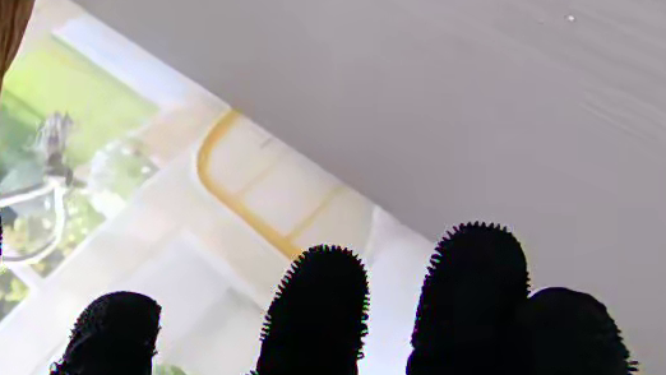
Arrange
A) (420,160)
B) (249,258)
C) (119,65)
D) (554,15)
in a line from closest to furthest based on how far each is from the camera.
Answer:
1. (554,15)
2. (420,160)
3. (249,258)
4. (119,65)

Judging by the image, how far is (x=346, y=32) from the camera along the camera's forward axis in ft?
1.20

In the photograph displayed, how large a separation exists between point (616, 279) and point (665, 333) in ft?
0.14

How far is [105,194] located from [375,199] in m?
0.20

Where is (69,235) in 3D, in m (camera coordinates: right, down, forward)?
(-0.199, 0.037, 0.502)

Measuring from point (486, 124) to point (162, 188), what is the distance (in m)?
0.27

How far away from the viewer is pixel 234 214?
51.7cm

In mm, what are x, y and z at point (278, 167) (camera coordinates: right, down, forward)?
(-43, -15, 537)

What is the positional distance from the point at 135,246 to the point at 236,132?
12.2cm

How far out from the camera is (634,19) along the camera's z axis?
245mm

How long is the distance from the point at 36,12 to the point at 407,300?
416mm

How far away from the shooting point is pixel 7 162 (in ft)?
1.73

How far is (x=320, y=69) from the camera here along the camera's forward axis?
16.58 inches

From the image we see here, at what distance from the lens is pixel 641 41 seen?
25.1 cm

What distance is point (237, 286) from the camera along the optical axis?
0.49 meters

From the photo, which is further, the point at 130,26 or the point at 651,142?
the point at 130,26

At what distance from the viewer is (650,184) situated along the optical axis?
1.022ft

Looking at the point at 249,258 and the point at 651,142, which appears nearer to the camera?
the point at 651,142

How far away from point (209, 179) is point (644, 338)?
294 mm

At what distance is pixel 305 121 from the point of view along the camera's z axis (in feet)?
1.65

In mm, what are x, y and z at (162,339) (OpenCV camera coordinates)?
(-119, 106, 477)

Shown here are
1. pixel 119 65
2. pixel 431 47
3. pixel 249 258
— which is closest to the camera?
pixel 431 47

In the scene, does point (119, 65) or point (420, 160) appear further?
point (119, 65)
